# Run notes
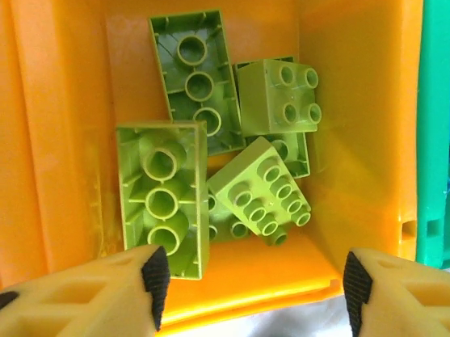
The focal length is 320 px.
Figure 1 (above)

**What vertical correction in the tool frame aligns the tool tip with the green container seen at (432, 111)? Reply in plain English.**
Move 3.4 centimetres up.

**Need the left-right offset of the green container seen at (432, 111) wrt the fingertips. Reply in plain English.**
6.2 centimetres to the right, roughly.

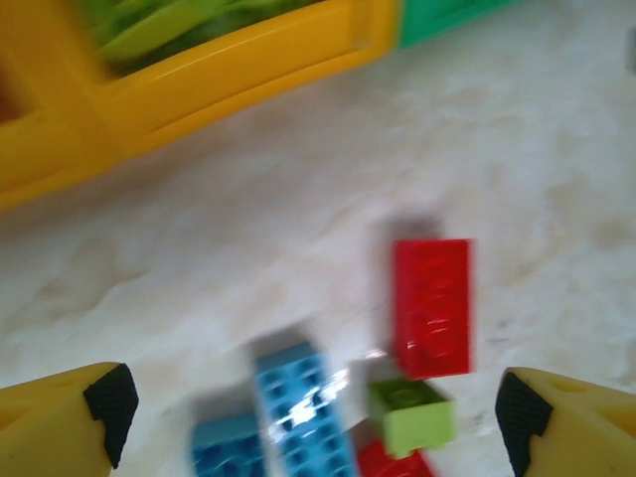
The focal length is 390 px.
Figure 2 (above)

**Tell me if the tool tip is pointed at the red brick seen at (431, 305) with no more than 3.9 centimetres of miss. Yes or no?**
No

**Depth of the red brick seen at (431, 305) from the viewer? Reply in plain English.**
The depth is 18.0 centimetres.

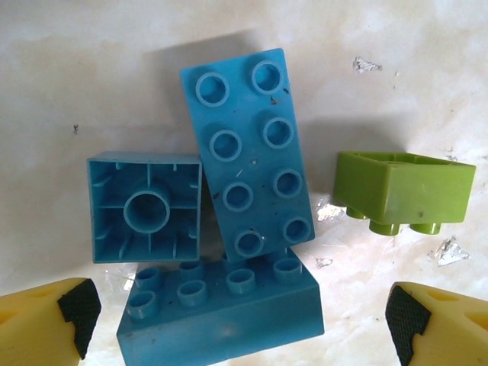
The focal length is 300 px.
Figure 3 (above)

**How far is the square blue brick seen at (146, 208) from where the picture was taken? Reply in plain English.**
Around 9.6 centimetres.

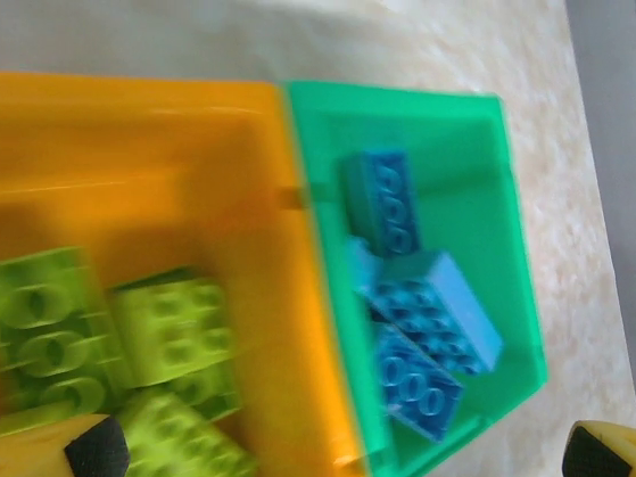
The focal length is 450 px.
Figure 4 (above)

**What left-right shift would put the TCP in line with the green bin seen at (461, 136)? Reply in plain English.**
Close to 5.7 centimetres to the right.

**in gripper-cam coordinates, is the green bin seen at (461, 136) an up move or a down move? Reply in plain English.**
In the picture, up.

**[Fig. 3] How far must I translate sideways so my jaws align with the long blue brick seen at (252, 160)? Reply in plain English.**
For the long blue brick seen at (252, 160): 0.3 centimetres to the right.

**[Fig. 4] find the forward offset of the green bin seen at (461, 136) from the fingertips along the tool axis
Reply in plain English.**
15.6 centimetres or so.

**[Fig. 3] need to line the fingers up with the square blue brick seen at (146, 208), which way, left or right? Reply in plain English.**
I'm going with left.

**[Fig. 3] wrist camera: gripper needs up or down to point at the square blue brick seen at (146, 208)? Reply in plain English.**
The gripper should go up.

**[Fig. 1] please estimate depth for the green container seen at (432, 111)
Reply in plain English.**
I'd estimate 11.2 centimetres.

